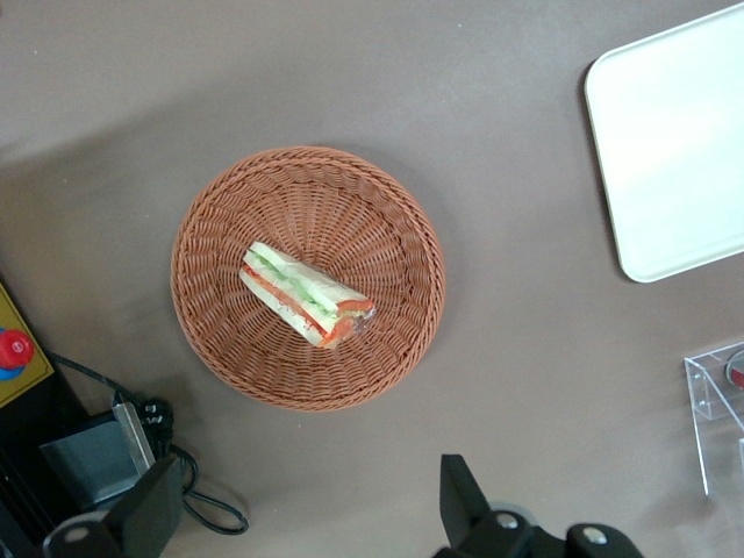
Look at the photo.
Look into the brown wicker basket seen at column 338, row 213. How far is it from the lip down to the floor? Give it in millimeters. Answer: 42 mm
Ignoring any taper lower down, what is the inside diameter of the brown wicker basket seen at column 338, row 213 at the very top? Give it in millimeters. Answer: 273 mm
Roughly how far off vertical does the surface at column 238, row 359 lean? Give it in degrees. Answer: 31°
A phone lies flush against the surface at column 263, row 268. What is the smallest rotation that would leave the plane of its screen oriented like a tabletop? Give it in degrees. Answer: 42°
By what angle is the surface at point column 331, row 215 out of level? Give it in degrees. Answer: 4°
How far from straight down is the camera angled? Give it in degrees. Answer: 13°
